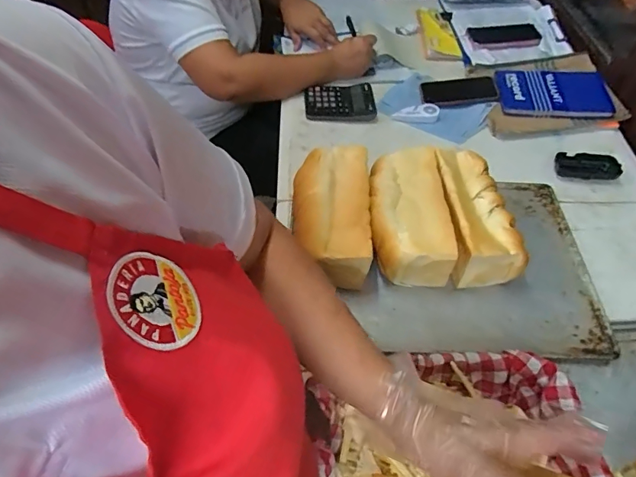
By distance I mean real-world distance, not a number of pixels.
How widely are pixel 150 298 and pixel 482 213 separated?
563 mm

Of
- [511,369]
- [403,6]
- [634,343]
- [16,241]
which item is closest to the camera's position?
[16,241]

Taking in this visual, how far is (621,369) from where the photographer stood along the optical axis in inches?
23.09

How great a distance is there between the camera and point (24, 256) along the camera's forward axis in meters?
0.174

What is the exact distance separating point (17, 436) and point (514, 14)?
1247mm

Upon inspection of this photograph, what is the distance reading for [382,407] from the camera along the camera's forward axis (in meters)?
0.344

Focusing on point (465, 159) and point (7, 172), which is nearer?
point (7, 172)

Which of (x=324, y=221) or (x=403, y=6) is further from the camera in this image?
(x=403, y=6)

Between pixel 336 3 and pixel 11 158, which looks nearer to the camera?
pixel 11 158

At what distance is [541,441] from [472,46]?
3.006ft

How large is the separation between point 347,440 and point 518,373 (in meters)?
0.214

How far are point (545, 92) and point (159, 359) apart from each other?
951mm

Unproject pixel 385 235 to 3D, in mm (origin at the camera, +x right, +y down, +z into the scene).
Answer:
(94, -4, 619)

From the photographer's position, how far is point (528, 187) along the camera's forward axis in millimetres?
781

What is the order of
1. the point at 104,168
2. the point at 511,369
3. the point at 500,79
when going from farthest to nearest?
the point at 500,79 > the point at 511,369 > the point at 104,168

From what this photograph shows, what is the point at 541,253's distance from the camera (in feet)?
2.273

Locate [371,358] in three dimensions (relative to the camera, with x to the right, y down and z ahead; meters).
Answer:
(0.044, 0.100, 0.368)

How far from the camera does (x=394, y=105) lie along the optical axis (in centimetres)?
93.1

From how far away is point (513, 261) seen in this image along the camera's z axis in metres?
0.615

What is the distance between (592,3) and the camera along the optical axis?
1116 mm

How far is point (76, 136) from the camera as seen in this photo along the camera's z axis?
0.638ft

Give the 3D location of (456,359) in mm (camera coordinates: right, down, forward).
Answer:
(163, 143, 521)

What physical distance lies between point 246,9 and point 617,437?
41.16 inches
